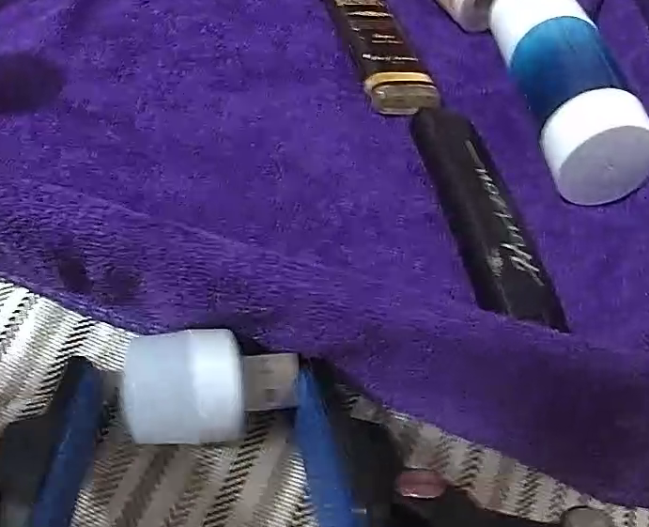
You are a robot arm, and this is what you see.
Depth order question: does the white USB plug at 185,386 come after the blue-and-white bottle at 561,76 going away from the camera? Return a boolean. false
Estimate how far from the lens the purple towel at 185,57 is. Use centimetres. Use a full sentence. In camera coordinates, the purple towel at 185,57 has a depth of 17.4 centimetres.
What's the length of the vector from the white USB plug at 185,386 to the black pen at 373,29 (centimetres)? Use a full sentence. Measured point to point, the white USB plug at 185,386 and the black pen at 373,29 are 13.3 centimetres apart.
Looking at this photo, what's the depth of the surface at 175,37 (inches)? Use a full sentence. The surface at 175,37 sits 7.0 inches from the camera.
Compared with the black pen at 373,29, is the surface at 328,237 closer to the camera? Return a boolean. true
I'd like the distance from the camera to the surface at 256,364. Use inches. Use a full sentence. The estimated depth of the surface at 256,364 from the camera is 4.4 inches.
